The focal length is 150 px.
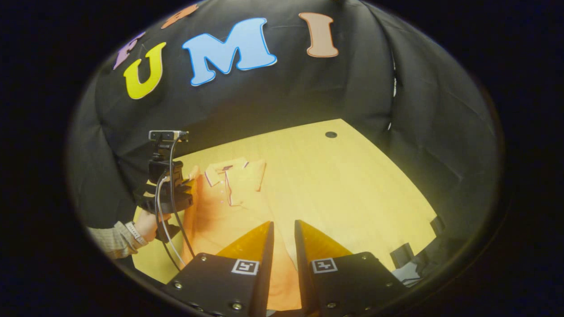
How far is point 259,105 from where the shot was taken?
0.589 m

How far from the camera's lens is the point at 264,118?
645 millimetres

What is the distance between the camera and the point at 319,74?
524mm

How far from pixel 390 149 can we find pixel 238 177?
0.750m

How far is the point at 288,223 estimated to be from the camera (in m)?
0.318

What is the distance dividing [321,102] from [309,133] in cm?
19.3

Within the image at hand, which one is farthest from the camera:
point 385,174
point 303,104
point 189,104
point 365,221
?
point 303,104

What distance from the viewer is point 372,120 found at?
0.627 meters

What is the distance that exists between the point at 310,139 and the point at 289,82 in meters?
0.301

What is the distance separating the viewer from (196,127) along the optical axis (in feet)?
1.902

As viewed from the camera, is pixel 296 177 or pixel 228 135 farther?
pixel 228 135

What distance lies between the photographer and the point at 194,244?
0.271m

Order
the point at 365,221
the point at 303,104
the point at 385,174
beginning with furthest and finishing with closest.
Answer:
1. the point at 303,104
2. the point at 385,174
3. the point at 365,221

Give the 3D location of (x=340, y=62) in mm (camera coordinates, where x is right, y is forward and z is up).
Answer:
(270, 486, 510)

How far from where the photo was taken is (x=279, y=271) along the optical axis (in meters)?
0.214

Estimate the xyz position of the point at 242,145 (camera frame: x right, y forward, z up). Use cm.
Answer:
(-18.9, 66.5, 7.1)

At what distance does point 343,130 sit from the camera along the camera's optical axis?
2.090 feet

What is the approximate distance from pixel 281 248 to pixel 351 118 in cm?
73.8

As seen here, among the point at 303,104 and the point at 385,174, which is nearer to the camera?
the point at 385,174

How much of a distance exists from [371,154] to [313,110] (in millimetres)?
368

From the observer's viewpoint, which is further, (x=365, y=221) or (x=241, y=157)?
(x=241, y=157)

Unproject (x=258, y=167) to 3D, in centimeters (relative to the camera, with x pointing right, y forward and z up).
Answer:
(-8.5, 51.1, -3.6)

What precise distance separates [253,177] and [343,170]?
293mm
